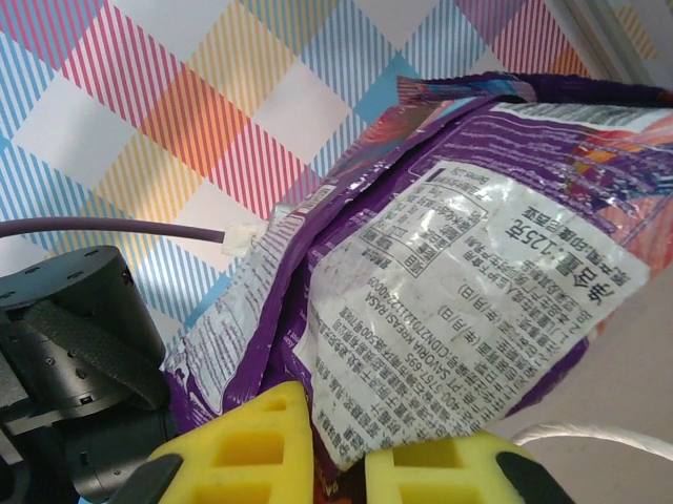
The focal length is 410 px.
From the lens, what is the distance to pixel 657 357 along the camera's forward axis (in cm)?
41.4

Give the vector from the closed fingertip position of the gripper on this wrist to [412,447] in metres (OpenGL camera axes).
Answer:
(0.012, 0.002, 0.024)

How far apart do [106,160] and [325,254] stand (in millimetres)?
444

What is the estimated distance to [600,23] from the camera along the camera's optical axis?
1.721 ft

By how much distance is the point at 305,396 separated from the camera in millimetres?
83

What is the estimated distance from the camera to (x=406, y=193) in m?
0.088

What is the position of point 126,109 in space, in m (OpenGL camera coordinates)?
(-0.218, 0.154, -0.437)

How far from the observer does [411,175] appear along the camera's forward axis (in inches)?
3.60

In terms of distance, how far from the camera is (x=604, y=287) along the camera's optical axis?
66 millimetres

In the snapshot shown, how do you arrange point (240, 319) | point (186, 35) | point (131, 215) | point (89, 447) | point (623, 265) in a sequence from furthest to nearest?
point (131, 215)
point (186, 35)
point (89, 447)
point (240, 319)
point (623, 265)

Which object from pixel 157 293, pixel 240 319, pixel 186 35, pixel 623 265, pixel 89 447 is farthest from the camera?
pixel 157 293

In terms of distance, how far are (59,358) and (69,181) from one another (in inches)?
13.80

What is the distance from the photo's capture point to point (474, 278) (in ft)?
0.230

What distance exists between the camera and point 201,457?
6.3cm

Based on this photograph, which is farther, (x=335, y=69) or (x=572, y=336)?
(x=335, y=69)

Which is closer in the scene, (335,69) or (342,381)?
(342,381)

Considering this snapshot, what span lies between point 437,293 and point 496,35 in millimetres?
563

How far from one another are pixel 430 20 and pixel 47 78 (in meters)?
0.423

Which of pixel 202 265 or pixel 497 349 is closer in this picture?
pixel 497 349

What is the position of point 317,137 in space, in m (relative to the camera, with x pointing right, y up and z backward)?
(-0.018, 0.141, -0.501)

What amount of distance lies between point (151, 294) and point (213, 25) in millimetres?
317

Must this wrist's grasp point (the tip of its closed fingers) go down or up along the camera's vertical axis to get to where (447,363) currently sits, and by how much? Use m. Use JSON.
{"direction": "up", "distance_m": 0.017}

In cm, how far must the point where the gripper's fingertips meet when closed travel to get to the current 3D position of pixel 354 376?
2.5

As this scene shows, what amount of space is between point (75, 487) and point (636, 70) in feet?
2.434

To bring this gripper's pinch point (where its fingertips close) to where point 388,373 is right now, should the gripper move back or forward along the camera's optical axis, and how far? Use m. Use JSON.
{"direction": "back", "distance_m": 0.023}

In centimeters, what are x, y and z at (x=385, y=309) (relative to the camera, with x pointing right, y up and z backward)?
(0.9, -1.0, -7.3)

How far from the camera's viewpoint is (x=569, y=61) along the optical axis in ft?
1.839
